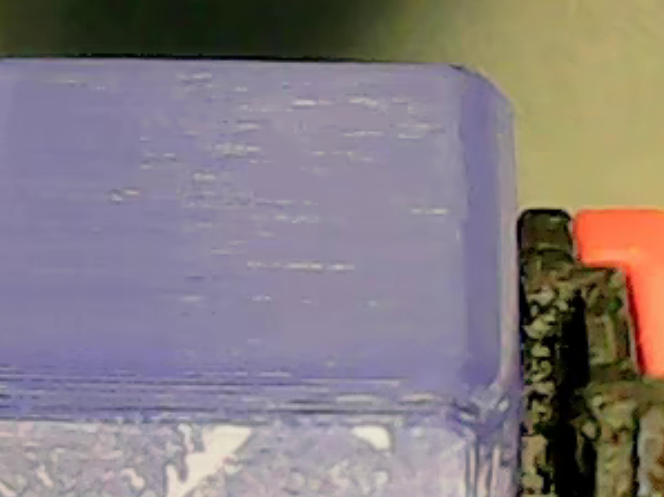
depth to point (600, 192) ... 0.174 m.
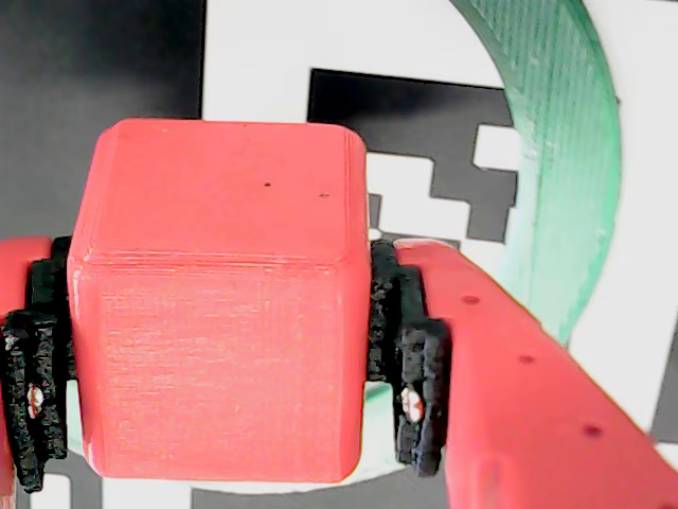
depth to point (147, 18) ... 0.158 m.
